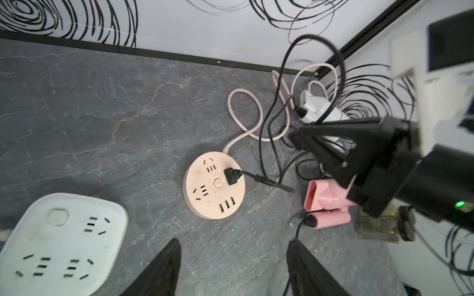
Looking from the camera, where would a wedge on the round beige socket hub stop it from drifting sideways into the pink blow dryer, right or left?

right

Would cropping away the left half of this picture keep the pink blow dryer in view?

yes

